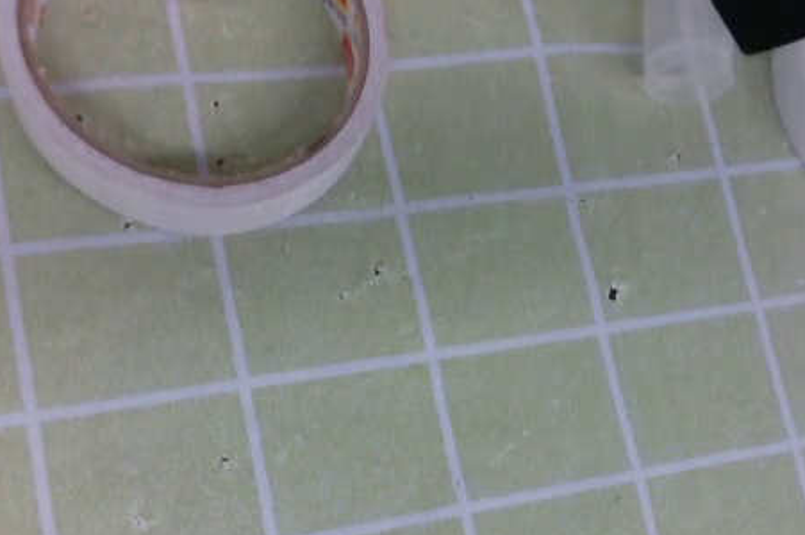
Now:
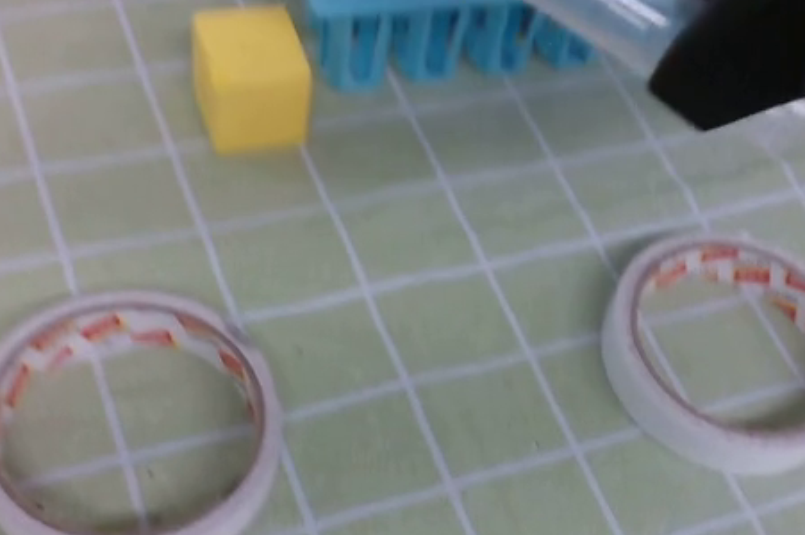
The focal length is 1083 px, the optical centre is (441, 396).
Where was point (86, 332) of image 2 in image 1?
out of view
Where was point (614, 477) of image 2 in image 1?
[759, 212]
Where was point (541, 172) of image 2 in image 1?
out of view
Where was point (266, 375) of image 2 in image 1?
[374, 4]
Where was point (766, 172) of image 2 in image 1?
out of view
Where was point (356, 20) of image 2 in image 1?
out of view
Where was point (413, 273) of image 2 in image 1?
out of view
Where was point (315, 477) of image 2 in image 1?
[411, 147]
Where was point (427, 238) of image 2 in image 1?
out of view
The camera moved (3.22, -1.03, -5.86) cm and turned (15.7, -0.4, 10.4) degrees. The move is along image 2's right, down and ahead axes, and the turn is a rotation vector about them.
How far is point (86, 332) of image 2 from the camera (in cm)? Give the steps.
In image 1: out of view, so can't triangulate
Depth by eye ~ 37.7 cm
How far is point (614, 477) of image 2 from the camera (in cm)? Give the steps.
In image 1: (759, 212)
Lens distortion: small
Corrected for the turn = (759, 212) rotated by (-15.7, 0.4, -10.4) degrees = (751, 455)
Shift in x = 751 - 614 = 137 px
Pixels from centre = 751 - 441 = 310 px
Depth = (focal length * move right - pixels from centre * move ahead) / shift = (1083 * 3.22 - 310 * (-5.86)) / 137 = (3487.26 - (-1816.6)) / 137 = 5303.86 / 137 = 38.7 cm
